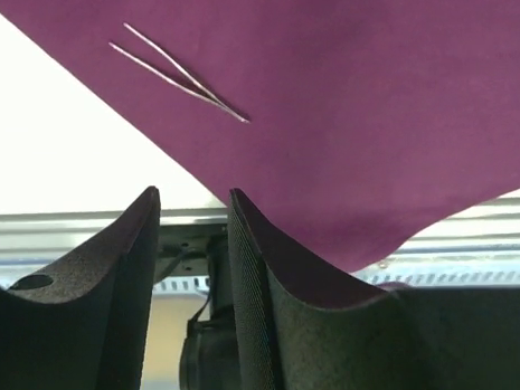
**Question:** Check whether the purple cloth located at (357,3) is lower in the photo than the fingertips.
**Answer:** No.

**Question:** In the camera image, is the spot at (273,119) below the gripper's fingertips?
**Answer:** No.

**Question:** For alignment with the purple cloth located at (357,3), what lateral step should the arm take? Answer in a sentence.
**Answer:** The lateral shift required before the jaws line up with the purple cloth located at (357,3) is 84 millimetres right.

